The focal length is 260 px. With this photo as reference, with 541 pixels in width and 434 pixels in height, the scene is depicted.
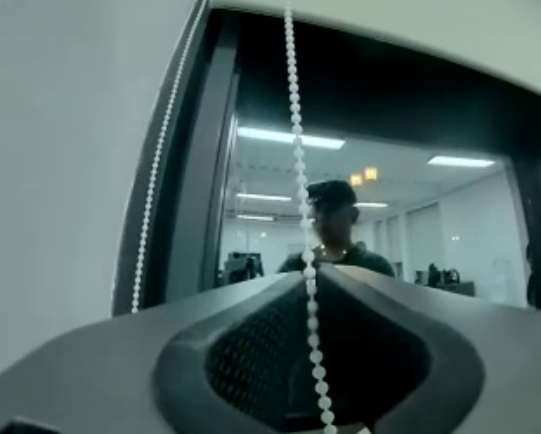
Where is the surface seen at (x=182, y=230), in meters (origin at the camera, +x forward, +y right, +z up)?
(0.269, -0.089, -0.015)

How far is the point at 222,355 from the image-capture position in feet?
0.229

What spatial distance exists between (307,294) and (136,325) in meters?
0.065

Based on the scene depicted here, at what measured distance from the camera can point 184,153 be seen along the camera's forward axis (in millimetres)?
278

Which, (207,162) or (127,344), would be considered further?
(207,162)

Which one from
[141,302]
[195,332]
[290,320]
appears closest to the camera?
[195,332]

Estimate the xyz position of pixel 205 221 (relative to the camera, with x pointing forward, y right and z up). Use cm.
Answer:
(27.5, -6.7, -0.6)

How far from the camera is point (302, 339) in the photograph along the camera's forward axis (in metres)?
0.113

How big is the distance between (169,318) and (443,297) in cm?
8.2

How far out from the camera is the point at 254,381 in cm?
8.4

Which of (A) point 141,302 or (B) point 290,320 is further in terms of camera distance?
(A) point 141,302

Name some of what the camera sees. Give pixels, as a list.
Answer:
- bead chain [292, 94]

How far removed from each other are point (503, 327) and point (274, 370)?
75 millimetres

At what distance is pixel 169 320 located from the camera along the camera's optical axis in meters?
0.076

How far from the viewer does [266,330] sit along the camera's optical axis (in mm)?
88

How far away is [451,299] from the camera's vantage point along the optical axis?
70 millimetres

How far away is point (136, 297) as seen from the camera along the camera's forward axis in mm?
223
